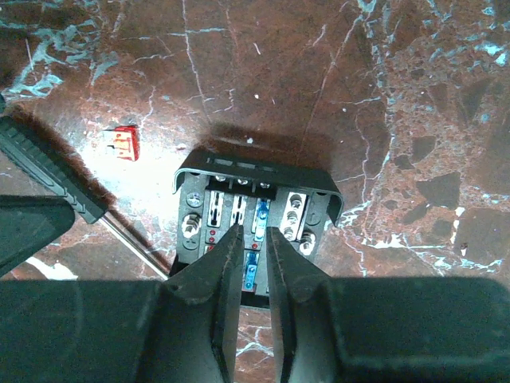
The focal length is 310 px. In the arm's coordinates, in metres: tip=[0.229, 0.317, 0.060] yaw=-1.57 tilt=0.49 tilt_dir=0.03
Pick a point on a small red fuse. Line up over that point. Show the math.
Small red fuse: at (121, 139)
Where the gripper would land: (247, 210)
Error right in the picture ≈ -0.072 m
Error up in the picture ≈ 0.036 m
Picture right, in the arm's axes = (cos(yaw), sin(yaw)) = (cos(-1.57), sin(-1.57)) = (0.001, -1.000)
Picture up, in the arm's axes = (-sin(yaw), cos(yaw)) = (1.000, 0.001)
Move = error right × picture right + error up × picture up = -0.072 × (0.001, -1.000) + 0.036 × (1.000, 0.001) = (0.036, 0.072) m
New position = tip + move = (0.229, 0.317) + (0.036, 0.072) = (0.265, 0.389) m
Distance to move = √(0.036² + 0.072²) = 0.080 m
Lined up before moving (within 0.02 m)? 0.080 ≥ 0.02, so no
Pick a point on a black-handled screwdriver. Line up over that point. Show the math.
Black-handled screwdriver: at (21, 145)
Where the gripper would land: (247, 210)
Error right in the picture ≈ -0.122 m
Error up in the picture ≈ 0.035 m
Picture right, in the arm's axes = (cos(yaw), sin(yaw)) = (cos(-1.57), sin(-1.57)) = (0.001, -1.000)
Picture up, in the arm's axes = (-sin(yaw), cos(yaw)) = (1.000, 0.001)
Move = error right × picture right + error up × picture up = -0.122 × (0.001, -1.000) + 0.035 × (1.000, 0.001) = (0.035, 0.122) m
New position = tip + move = (0.229, 0.317) + (0.035, 0.122) = (0.264, 0.439) m
Distance to move = √(0.035² + 0.122²) = 0.127 m
Lined up before moving (within 0.02 m)? 0.127 ≥ 0.02, so no
